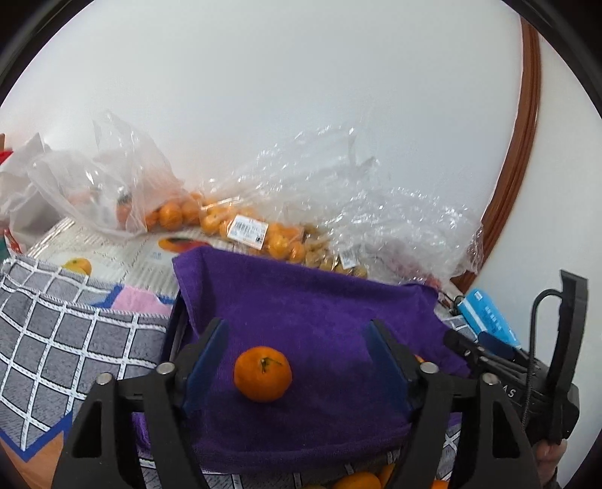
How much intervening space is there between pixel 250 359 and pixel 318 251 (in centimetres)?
23.1

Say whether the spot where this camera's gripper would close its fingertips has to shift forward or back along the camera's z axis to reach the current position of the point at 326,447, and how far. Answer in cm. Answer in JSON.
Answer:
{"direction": "back", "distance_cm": 2.2}

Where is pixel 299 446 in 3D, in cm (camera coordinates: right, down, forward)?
(0.2, 13.4, 12.8)

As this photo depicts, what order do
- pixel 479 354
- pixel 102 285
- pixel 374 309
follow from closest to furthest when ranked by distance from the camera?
pixel 479 354
pixel 102 285
pixel 374 309

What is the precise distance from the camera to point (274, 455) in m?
0.10

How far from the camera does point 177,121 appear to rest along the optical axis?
0.30 meters

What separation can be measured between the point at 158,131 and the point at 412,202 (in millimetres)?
436

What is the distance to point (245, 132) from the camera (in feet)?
1.11

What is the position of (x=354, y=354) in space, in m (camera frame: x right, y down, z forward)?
(0.061, 0.099, 0.226)

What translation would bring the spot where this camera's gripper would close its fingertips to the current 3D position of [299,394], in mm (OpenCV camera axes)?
(2, 75, 37)

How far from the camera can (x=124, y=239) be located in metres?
0.25

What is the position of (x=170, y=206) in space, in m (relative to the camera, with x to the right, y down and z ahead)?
(-0.189, -0.081, 0.300)

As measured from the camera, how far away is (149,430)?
4.2cm

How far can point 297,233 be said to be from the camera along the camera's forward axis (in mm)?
359

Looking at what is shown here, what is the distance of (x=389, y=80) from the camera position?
0.31 meters

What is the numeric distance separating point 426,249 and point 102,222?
1.581ft

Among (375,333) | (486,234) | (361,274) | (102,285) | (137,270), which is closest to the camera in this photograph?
(375,333)

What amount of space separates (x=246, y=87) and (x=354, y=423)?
465 millimetres

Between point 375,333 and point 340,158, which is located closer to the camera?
point 375,333

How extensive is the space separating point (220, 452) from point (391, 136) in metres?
0.51

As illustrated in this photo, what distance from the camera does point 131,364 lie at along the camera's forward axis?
0.427 feet

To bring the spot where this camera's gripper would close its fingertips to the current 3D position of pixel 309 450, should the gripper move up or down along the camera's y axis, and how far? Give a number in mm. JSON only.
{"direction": "down", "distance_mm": 78}

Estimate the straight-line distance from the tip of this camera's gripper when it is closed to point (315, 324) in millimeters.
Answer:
124

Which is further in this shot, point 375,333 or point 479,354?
point 479,354

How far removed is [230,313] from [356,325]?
0.488ft

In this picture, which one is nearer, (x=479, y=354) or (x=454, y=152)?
(x=479, y=354)

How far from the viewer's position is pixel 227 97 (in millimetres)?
299
